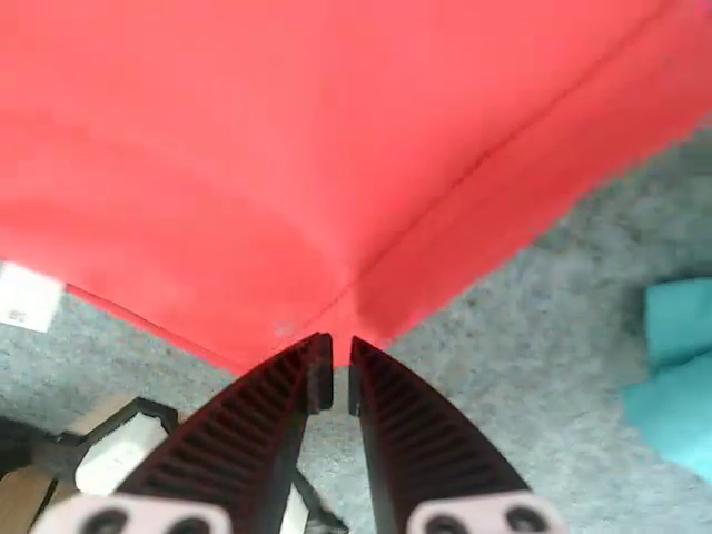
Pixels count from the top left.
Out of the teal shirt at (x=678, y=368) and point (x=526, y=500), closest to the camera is point (x=526, y=500).
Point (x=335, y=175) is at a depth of 14 centimetres.
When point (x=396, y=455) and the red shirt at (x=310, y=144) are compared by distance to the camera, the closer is point (x=396, y=455).
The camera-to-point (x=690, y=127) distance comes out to 12 centimetres.
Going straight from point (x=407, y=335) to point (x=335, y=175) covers 6 centimetres.
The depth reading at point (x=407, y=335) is 17 centimetres.
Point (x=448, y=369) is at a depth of 18 centimetres.
